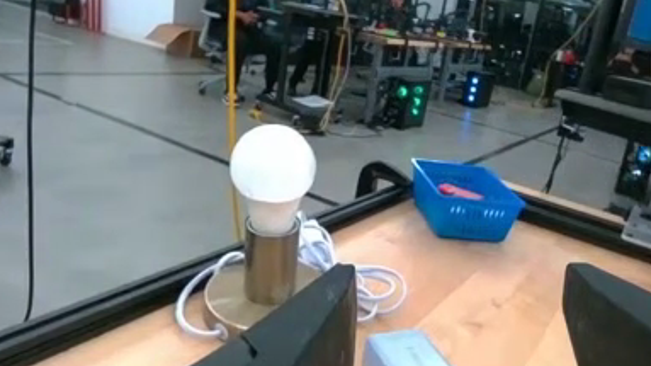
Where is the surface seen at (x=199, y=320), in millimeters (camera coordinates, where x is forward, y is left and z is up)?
(433, 93, -104)

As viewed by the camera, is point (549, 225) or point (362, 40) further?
point (362, 40)

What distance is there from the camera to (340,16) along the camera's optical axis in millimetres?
3929

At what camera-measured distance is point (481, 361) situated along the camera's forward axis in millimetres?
422

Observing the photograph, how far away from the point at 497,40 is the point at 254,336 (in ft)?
18.332

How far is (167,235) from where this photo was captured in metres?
2.304

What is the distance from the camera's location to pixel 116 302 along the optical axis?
0.425 m

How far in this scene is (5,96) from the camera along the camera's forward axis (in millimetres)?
3873

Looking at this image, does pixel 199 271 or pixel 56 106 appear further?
pixel 56 106

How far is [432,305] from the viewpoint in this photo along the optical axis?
1.631ft

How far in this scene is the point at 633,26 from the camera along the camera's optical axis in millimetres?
1001

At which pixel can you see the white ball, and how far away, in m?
(274,164), 0.386 m

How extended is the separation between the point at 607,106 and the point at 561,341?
32.36 inches

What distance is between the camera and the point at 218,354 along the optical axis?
71 mm

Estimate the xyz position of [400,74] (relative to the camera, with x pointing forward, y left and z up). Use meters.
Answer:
(4.296, -0.595, 0.854)

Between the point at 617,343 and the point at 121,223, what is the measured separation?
2440 millimetres

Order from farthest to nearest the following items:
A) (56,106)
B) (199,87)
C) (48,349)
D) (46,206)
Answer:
(199,87), (56,106), (46,206), (48,349)

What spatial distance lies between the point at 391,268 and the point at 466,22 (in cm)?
507.6
